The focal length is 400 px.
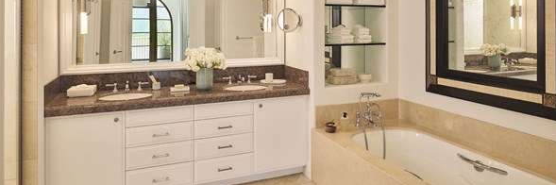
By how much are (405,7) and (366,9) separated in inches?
14.4

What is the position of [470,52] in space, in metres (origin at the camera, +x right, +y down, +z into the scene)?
(1.31, -0.27, 2.73)

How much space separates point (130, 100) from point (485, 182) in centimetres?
229

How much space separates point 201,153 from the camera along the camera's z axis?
2908 millimetres

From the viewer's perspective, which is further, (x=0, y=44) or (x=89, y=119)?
(x=89, y=119)

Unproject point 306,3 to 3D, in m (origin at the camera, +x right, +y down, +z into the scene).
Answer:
(0.22, -0.70, 3.16)

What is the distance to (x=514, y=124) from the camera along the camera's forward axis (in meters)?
2.42

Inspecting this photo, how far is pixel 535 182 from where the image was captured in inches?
83.9

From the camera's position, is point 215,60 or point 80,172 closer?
point 80,172

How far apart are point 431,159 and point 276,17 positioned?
5.81 feet

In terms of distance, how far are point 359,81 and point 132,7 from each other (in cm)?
196

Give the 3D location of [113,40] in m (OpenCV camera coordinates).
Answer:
(-1.29, -0.41, 3.13)

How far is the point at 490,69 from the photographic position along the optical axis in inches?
101

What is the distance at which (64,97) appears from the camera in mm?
2735

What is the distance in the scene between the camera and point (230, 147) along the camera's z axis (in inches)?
118

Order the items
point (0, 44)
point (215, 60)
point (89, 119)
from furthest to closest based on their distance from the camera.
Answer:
point (215, 60) > point (89, 119) > point (0, 44)

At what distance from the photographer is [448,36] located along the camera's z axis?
9.47ft

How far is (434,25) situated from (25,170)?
112 inches

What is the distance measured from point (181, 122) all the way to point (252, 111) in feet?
1.76

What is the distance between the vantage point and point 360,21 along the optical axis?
11.8 ft

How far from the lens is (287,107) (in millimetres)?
3158

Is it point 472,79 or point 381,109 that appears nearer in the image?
point 472,79

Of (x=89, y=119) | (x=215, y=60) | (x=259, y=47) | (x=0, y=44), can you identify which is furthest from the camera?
(x=259, y=47)
